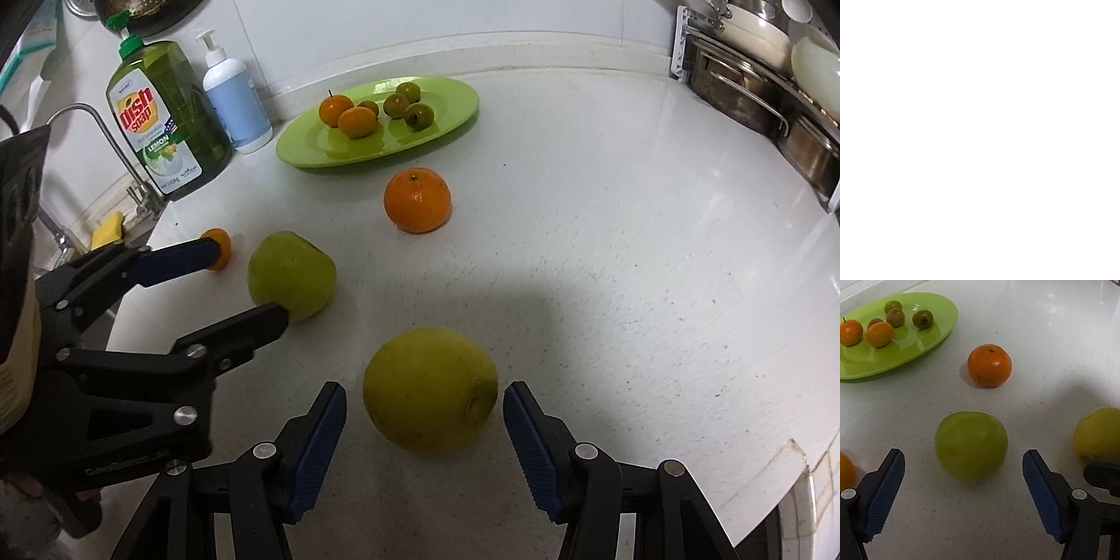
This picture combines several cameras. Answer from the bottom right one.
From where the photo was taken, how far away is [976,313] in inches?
11.79

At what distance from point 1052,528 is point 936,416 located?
5.61 inches

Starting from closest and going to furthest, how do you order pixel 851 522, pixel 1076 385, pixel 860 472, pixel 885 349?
1. pixel 851 522
2. pixel 860 472
3. pixel 1076 385
4. pixel 885 349

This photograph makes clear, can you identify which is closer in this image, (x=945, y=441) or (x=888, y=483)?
(x=888, y=483)

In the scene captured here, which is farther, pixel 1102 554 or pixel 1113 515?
pixel 1102 554

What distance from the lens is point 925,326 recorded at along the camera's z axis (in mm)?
256

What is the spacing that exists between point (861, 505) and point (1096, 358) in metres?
0.281

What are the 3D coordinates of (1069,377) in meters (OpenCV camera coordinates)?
(0.100, -0.044, 0.216)

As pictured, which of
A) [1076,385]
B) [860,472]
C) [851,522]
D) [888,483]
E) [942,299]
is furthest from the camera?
[942,299]

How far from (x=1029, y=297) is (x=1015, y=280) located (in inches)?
3.90

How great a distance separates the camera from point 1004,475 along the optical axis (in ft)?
0.519

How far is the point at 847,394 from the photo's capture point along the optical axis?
0.208 metres

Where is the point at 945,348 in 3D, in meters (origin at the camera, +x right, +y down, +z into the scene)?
(-0.042, -0.088, 0.247)

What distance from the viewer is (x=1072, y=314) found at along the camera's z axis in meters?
0.303

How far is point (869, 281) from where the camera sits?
311 millimetres

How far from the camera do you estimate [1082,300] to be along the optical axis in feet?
1.129

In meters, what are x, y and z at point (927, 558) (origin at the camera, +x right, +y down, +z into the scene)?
(-0.034, 0.098, 0.122)

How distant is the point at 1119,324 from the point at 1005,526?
0.371 meters

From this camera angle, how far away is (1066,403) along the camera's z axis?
0.196 metres

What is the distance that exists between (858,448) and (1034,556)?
17.0 cm

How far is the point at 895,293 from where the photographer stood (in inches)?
14.39

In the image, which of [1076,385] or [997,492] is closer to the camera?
[997,492]

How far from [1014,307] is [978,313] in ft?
0.209
